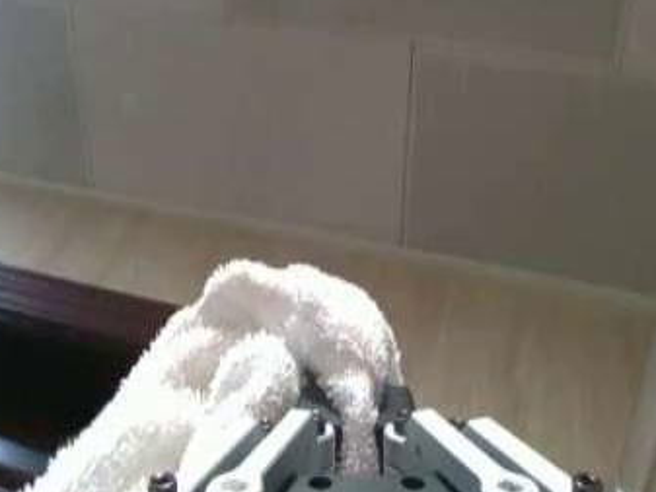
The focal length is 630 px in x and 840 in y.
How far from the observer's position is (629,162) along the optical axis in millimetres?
873

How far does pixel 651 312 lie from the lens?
3.230 ft

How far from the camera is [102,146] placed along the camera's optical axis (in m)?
1.168

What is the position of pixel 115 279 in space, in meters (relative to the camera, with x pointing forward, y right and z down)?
(1.067, -0.358, 0.040)

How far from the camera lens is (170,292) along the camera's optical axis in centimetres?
104.0

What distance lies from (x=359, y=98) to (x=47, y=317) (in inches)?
21.49

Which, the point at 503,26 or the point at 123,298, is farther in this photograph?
the point at 123,298

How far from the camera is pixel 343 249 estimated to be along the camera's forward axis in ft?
3.631

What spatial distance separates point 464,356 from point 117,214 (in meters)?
0.671

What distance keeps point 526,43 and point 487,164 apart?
0.152 m

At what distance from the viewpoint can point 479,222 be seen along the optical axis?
3.268 ft

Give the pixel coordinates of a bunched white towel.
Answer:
(203, 422)

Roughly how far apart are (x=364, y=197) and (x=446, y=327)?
21.2cm

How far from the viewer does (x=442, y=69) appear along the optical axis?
91.8 centimetres

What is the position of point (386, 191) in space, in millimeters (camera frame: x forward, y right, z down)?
(1037, 96, -69)

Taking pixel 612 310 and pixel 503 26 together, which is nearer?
pixel 503 26

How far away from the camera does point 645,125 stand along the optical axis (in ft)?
2.778
